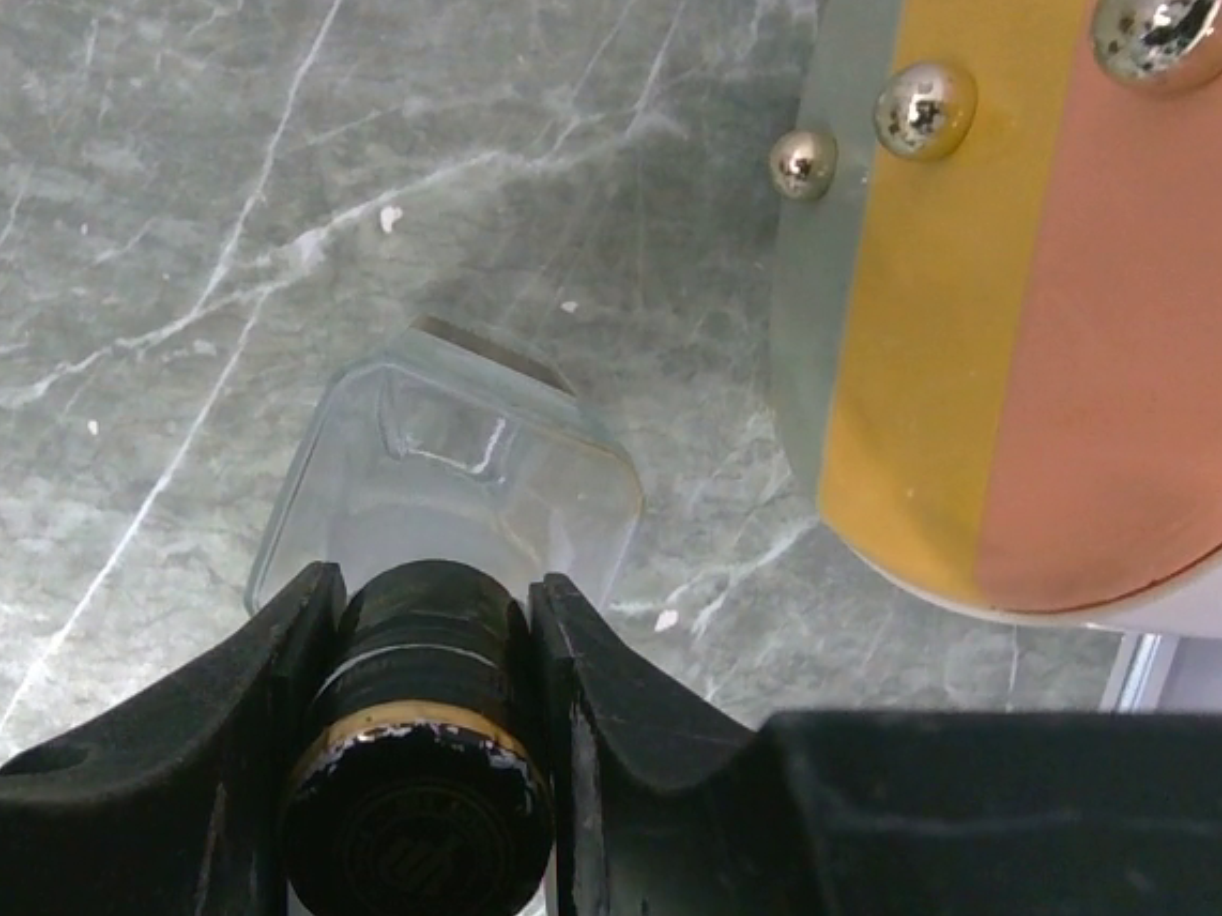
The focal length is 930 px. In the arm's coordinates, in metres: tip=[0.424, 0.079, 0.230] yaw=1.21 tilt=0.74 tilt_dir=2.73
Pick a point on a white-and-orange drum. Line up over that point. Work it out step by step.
White-and-orange drum: pixel (1068, 326)
Spot straight below the gripper: (441, 587)
Gap right in the image: about 0.122 m
Gap up in the image: about 0.042 m
Image right, in the arm's axes = (cos(yaw), sin(yaw)) = (cos(1.21), sin(1.21)) = (0.353, 0.936)
Image up, in the arm's axes = (-sin(yaw), cos(yaw)) = (-0.936, 0.353)
Move = gap right * image right + gap up * image up = 0.122 * (0.353, 0.936) + 0.042 * (-0.936, 0.353) = (0.004, 0.129) m
Goal = tip + move = (0.424, 0.079) + (0.004, 0.129) = (0.428, 0.208) m
Length of the move = sqrt(0.004^2 + 0.129^2) = 0.129 m
Already lined up (within 0.02 m)? 0.129 >= 0.02, so no
